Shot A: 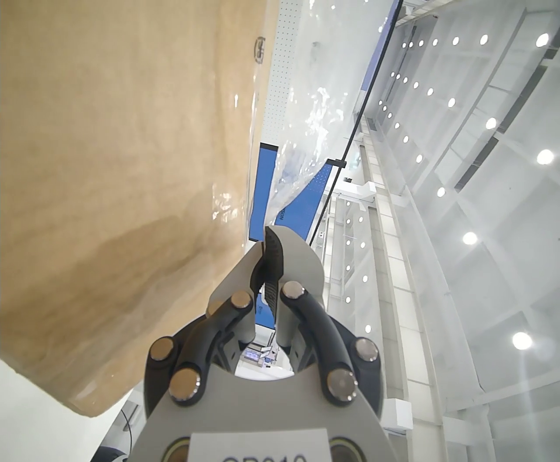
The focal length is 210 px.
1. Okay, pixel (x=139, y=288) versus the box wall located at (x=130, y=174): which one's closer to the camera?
the box wall located at (x=130, y=174)
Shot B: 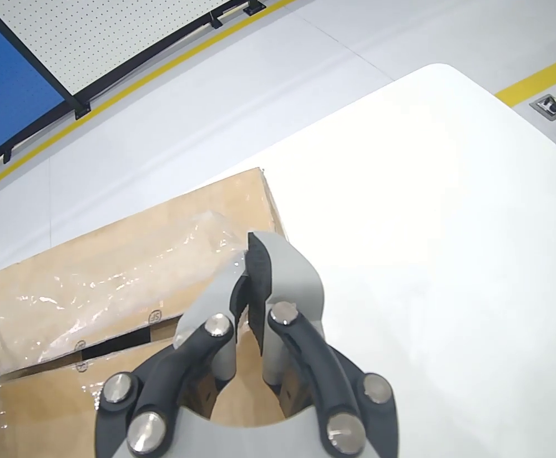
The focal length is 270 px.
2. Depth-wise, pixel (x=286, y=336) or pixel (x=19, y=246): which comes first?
Pixel (x=286, y=336).
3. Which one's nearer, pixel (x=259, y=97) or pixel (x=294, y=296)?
It looks like pixel (x=294, y=296) is nearer.
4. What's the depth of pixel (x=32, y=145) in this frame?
I'd estimate 1.872m.
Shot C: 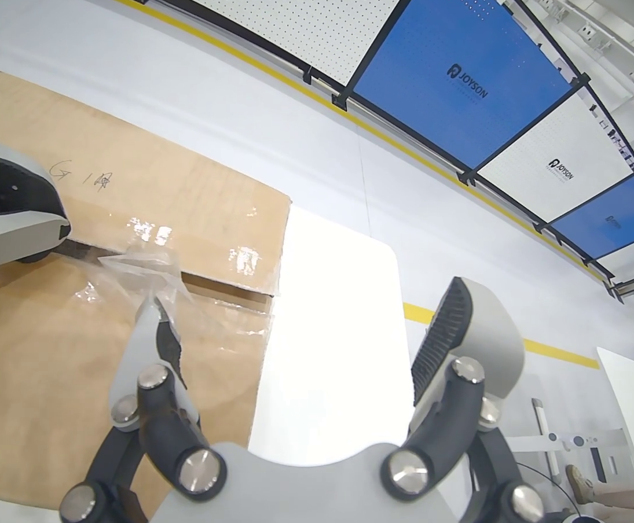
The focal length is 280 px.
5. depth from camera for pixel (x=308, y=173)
Pixel (x=308, y=173) sits about 1.572m away.
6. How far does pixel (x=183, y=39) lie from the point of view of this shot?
1.641m from the camera.
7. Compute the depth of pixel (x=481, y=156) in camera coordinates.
About 2.623m from the camera.
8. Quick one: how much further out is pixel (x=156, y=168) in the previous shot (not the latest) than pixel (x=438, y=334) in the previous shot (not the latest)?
Pixel (x=156, y=168) in the previous shot (not the latest) is farther by 1.134m.
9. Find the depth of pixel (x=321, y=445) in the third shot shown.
Somewhere near 0.321m.
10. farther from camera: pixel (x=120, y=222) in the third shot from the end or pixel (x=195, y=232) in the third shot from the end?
Pixel (x=195, y=232) in the third shot from the end is deeper.
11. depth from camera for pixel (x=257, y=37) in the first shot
About 0.086m from the camera.
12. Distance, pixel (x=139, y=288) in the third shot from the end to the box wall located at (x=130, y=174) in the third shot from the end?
approx 0.048m
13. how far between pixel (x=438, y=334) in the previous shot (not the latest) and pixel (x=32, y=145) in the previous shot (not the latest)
Looks like 2.702m.
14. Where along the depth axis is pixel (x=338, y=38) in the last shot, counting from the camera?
About 1.888m.
